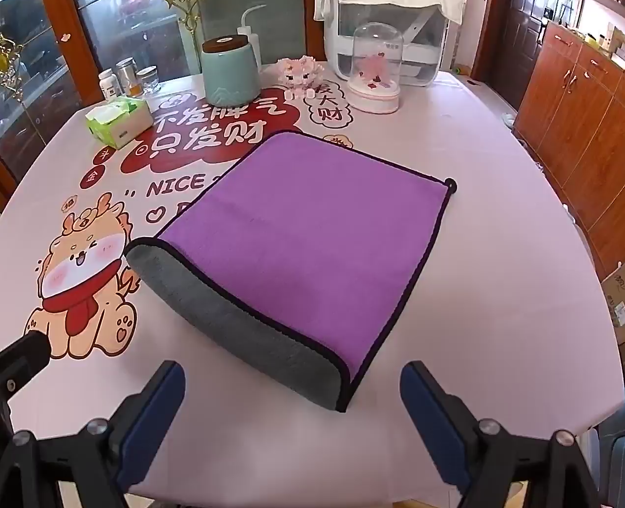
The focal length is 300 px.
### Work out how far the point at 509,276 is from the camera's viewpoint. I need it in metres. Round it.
Approx. 0.32 m

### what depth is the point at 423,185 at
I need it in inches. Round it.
Approx. 16 in

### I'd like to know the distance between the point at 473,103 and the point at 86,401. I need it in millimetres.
Approx. 904 mm

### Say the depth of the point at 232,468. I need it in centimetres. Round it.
Approx. 21 cm

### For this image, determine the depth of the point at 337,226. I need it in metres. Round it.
Approx. 0.36 m

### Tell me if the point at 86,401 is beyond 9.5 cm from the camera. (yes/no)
Yes

